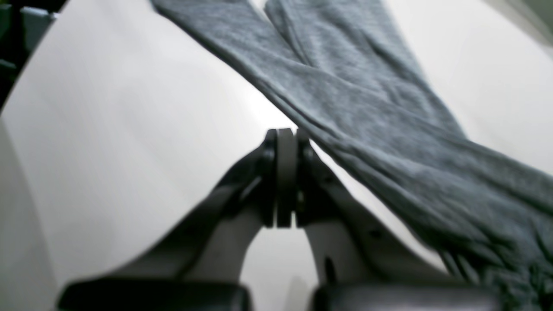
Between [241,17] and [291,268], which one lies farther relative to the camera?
[241,17]

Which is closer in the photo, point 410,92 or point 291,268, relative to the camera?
point 291,268

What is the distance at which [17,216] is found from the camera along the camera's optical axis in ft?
0.59

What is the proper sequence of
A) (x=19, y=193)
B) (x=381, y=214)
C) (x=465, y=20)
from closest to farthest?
(x=19, y=193)
(x=381, y=214)
(x=465, y=20)

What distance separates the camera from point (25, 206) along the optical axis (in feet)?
0.60

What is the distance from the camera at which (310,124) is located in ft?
0.84

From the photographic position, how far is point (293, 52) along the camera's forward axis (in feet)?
0.90

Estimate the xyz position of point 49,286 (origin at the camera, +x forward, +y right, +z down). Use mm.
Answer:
(175, -177, 98)

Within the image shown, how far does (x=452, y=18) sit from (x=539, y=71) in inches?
7.36

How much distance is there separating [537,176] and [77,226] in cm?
53.3

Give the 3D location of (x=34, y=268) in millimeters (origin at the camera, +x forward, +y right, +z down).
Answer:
(175, -189, 84)

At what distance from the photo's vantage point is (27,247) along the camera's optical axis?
178 millimetres

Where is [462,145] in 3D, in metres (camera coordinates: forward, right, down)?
(0.293, 0.228, -0.015)

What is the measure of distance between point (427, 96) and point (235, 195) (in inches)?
11.75

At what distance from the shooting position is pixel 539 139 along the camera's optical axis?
1.141 ft

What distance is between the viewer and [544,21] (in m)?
0.45

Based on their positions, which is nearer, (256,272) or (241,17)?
(256,272)

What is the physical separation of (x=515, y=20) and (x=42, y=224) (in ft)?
2.40

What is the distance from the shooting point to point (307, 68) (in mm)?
267

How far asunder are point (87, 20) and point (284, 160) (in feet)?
0.92

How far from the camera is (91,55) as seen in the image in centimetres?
22.7

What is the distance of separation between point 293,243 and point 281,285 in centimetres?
3.8

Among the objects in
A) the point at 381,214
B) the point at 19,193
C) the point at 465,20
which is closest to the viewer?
the point at 19,193
